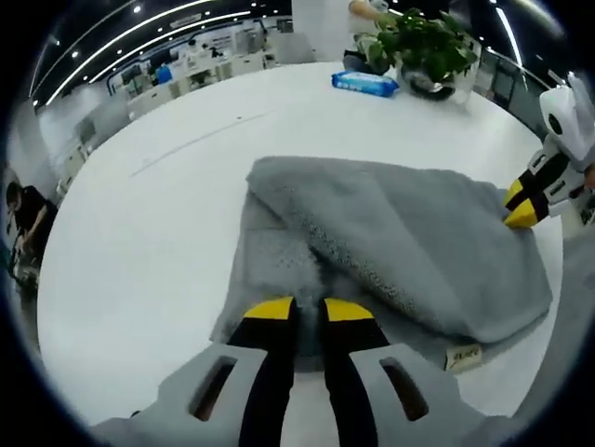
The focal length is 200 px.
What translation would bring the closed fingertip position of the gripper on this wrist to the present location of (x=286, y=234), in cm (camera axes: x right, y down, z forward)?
(-1.1, -3.9, 2.1)

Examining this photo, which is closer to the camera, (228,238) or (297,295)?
(297,295)

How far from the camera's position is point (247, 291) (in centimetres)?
12.4

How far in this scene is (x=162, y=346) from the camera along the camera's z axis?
0.367 feet

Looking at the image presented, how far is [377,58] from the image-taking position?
0.406 meters

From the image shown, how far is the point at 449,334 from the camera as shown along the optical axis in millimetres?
93

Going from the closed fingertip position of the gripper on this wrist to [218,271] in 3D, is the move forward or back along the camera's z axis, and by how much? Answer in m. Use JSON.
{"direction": "forward", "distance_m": 0.036}

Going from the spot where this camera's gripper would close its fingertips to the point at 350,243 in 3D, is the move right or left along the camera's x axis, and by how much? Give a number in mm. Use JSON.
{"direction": "right", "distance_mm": 32}

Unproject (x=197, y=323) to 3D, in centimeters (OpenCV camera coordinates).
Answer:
(-9.0, 8.8, 13.0)

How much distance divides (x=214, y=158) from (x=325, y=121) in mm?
193

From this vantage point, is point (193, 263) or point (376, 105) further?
point (376, 105)

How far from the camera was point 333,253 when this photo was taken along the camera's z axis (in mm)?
128

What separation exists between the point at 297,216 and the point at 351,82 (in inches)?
17.80

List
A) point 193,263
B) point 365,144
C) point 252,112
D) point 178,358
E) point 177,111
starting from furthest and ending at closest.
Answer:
point 177,111, point 252,112, point 365,144, point 193,263, point 178,358

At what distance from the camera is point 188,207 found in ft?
0.679

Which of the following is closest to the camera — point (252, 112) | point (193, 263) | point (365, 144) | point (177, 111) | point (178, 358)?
point (178, 358)

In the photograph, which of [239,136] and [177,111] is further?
[177,111]

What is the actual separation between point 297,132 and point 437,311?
28.9 cm

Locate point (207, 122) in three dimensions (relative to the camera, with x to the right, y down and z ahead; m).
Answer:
(-0.207, -0.204, 0.349)

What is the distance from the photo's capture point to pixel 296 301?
113 mm

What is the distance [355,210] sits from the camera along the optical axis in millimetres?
142

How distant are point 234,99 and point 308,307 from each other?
52.3 cm

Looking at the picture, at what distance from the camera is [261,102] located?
0.386 m

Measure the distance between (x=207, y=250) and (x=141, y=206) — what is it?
0.159 m

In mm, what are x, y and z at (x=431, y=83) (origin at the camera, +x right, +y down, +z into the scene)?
(352, -373, 365)

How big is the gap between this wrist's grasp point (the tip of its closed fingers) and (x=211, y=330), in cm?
8.2

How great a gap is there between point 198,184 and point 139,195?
0.124m
